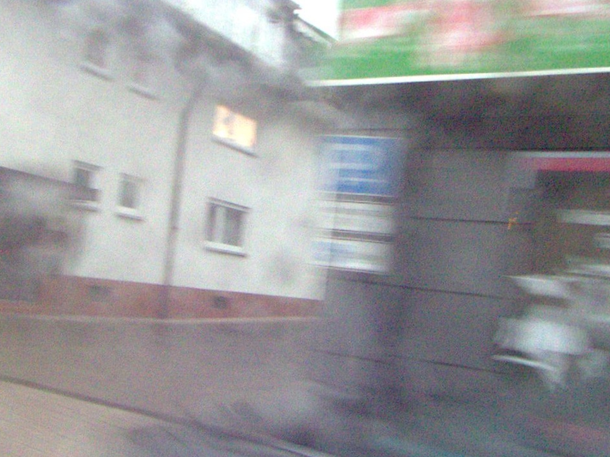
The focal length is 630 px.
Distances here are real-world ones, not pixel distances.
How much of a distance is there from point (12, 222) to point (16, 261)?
76cm

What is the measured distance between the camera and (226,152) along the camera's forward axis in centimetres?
1735

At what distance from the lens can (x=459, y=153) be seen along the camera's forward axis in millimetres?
5497

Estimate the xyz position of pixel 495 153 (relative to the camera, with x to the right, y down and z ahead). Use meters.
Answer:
(1.48, -0.56, 5.43)

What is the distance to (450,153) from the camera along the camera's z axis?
5.51m

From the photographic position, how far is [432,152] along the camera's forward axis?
17.9ft

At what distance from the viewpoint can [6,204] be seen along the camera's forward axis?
11747 mm

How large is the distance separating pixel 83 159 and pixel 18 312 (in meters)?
3.54

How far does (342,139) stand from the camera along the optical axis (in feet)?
15.9

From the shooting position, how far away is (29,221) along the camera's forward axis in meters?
12.2

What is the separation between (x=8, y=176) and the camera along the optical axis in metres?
11.4

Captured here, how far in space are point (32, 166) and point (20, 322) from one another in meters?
3.18

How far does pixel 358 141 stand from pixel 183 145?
1150 centimetres

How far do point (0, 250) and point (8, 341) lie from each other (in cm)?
361

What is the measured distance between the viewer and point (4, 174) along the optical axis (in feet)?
35.1

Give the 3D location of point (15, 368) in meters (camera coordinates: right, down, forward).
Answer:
(-3.50, 1.62, 7.17)

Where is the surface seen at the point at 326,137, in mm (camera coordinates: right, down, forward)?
(136, -633, 4803)
